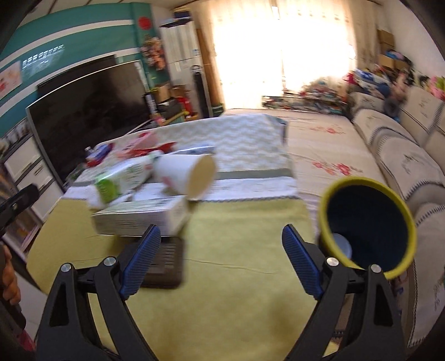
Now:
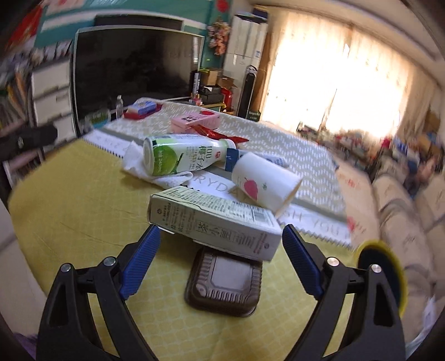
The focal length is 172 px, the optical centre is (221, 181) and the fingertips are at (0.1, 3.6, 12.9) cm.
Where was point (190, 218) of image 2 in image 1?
[113, 221]
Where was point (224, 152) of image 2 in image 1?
[152, 162]
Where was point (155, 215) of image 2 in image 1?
[99, 227]
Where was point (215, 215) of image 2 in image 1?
[123, 213]
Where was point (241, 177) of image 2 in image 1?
[160, 177]
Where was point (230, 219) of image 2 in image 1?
[132, 212]
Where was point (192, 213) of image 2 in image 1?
[112, 217]
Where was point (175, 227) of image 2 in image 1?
[110, 231]
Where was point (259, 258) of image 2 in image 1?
[163, 235]
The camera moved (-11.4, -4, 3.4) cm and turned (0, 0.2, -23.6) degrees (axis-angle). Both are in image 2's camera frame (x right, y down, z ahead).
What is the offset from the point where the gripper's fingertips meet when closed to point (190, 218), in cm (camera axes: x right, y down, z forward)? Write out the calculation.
In image 1: (113, 221)
Lens distortion: too large to triangulate
Depth ≈ 14.1 cm
Right of the camera = (x - centre x) · depth / focal length = (190 - 221) · 14.1 / 172 = -2.5 cm
Down from the camera = (y - centre y) · depth / focal length = (218 - 181) · 14.1 / 172 = 3.0 cm
Offset = (right, down, depth) - fingertips = (-2.5, 3.0, 14.1) - (0.1, 3.6, 12.9) = (-2.6, -0.6, 1.2) cm
If I closed now, would that point be between the fingertips? maybe
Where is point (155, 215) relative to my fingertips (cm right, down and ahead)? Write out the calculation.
In image 1: (99, 227)
Lens distortion: too large to triangulate
Depth ≈ 14.6 cm
Right of the camera ≈ -6.0 cm
Down from the camera ≈ 3.1 cm
Offset = (right, down, depth) - fingertips = (-6.0, 3.1, 14.6) - (0.1, 3.6, 12.9) = (-6.1, -0.5, 1.7) cm
If I closed now, would that point be between the fingertips? no
